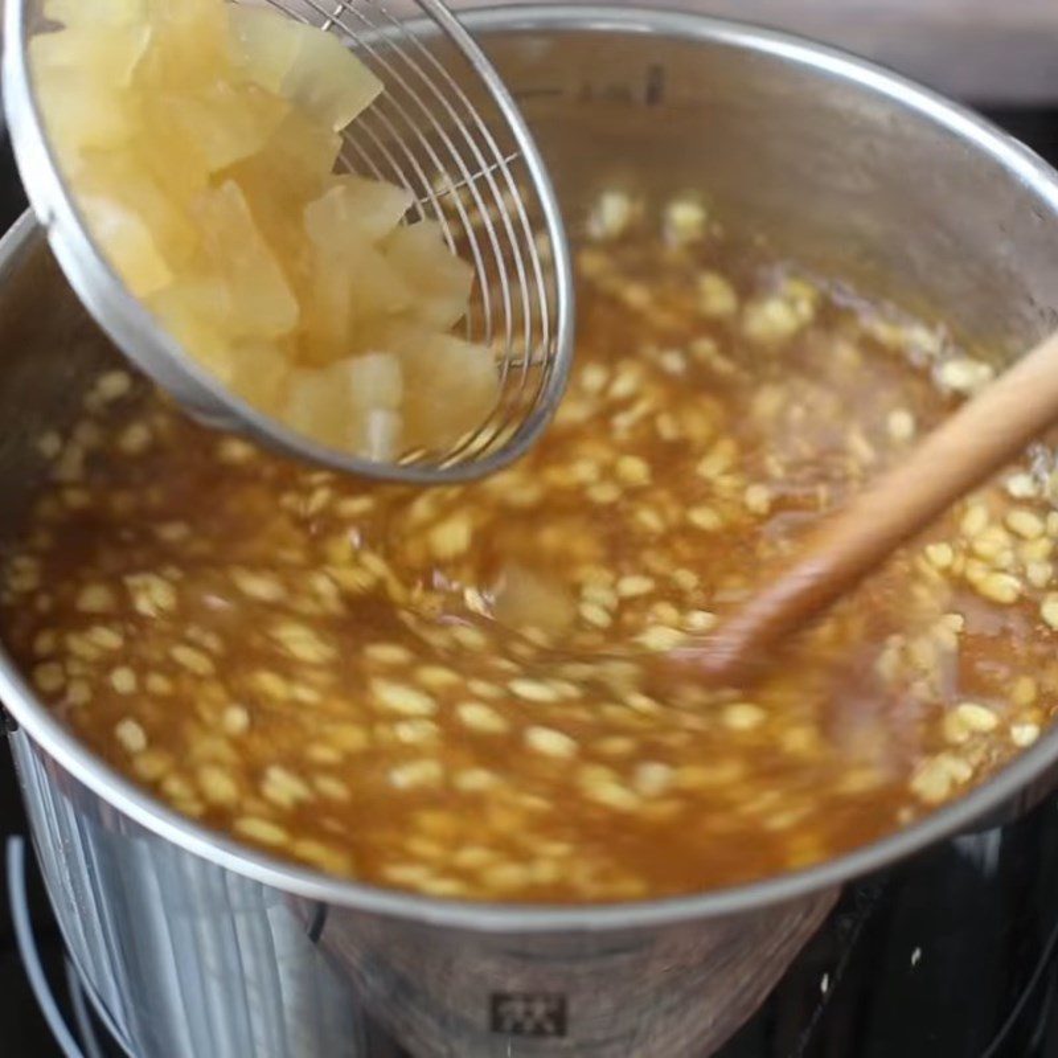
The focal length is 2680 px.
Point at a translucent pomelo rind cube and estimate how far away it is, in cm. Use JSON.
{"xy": [245, 266], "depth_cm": 43.6}
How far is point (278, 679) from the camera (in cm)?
44.3
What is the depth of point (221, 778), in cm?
42.3
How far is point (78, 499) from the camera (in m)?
0.483
